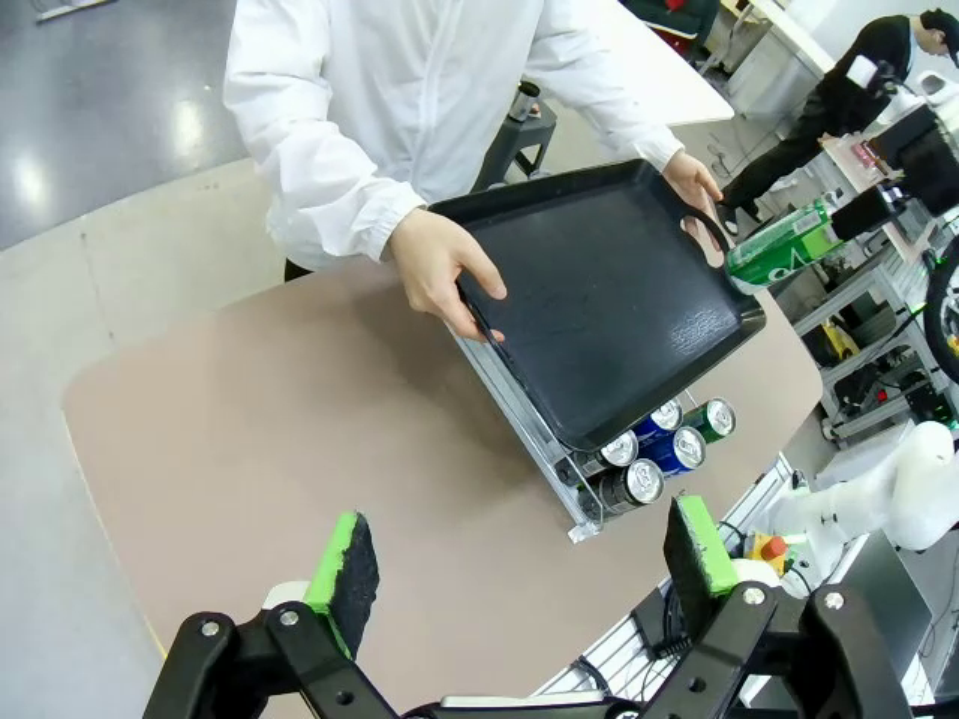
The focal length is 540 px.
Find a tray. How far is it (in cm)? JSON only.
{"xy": [600, 298], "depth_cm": 60.7}
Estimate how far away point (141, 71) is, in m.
1.788
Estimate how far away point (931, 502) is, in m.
0.613
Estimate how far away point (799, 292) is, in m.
2.694
